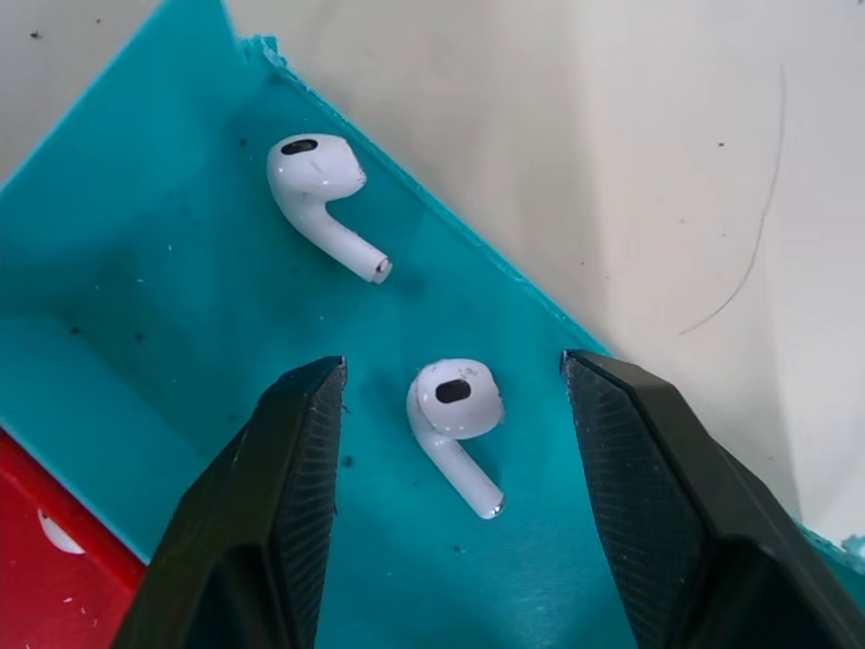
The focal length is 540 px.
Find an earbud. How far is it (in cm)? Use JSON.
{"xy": [454, 404], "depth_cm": 10.3}
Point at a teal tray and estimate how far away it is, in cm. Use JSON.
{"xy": [162, 313], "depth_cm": 12.2}
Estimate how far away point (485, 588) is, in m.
0.117
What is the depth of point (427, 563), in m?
0.117
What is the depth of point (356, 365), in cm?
11.9
